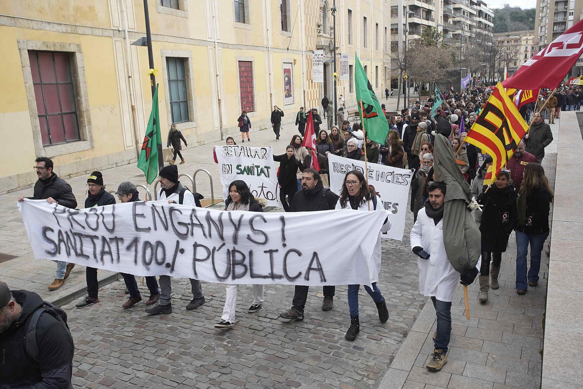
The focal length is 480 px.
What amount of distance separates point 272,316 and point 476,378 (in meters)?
2.45

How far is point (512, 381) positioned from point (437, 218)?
157 centimetres

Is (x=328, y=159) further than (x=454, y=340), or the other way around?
(x=328, y=159)

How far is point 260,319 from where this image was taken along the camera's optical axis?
228 inches

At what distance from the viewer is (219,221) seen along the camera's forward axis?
5.34 m

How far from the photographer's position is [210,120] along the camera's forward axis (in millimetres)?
23219

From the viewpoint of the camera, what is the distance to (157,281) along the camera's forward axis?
279 inches

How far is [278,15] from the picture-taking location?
29797 millimetres

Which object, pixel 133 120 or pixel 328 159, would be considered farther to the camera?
pixel 133 120

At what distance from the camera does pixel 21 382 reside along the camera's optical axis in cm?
284

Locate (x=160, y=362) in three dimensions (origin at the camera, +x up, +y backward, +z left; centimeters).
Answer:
(-173, -490, 135)

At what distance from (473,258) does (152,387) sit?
10.5 feet

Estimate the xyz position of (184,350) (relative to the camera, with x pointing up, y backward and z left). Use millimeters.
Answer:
(-1672, -5109, 1152)

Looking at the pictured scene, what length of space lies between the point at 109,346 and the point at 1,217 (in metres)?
7.31

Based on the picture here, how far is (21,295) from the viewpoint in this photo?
2.88 meters

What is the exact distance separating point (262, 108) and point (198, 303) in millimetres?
23441

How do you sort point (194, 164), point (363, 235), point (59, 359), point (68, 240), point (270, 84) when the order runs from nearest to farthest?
point (59, 359), point (363, 235), point (68, 240), point (194, 164), point (270, 84)

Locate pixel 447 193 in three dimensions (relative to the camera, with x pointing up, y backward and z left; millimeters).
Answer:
(13, -4395, -1442)

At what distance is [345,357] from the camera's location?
16.0 ft

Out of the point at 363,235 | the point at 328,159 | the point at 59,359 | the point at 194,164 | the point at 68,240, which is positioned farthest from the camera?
the point at 194,164

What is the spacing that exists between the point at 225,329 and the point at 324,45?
114 ft

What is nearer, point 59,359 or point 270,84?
point 59,359

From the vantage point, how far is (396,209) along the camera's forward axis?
7.78 meters
